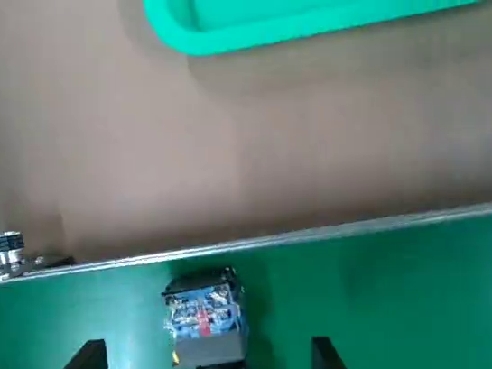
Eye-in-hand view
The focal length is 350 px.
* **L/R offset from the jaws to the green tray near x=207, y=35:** 0.7 cm to the left
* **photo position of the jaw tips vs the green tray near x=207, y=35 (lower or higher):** lower
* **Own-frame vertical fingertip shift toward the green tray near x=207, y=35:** up
